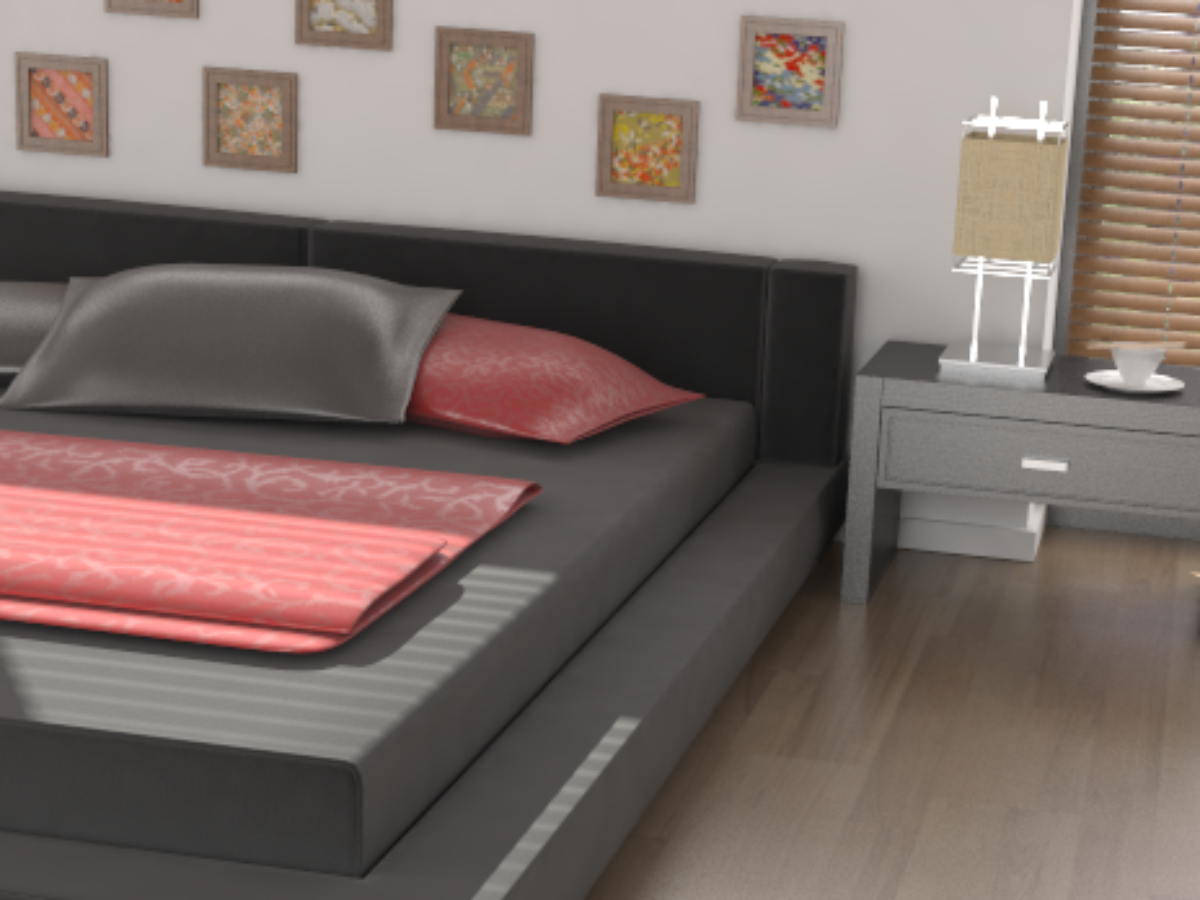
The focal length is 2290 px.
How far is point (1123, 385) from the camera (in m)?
4.143
